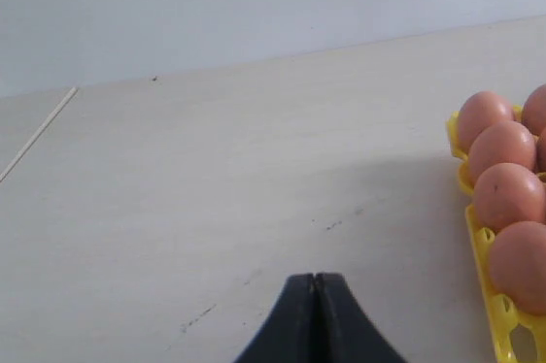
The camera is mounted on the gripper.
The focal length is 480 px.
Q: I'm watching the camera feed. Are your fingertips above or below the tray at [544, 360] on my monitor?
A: above
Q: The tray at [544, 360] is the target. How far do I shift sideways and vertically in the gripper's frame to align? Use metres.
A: right 0.115, then down 0.095
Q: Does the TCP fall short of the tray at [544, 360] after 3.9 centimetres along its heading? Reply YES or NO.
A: YES
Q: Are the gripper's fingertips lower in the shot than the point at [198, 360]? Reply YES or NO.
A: NO
